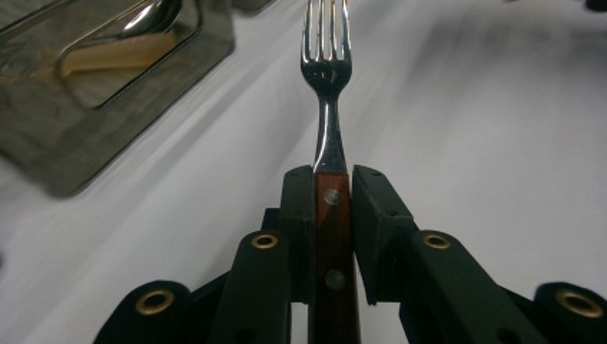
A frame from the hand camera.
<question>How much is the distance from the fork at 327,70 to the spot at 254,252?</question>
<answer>8.5 centimeters.</answer>
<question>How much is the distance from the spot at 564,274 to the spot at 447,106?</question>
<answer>11.2 centimeters.</answer>
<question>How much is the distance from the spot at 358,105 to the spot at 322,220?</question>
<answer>13.0 centimeters.</answer>
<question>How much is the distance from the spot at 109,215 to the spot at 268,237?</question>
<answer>11.9 centimeters.</answer>
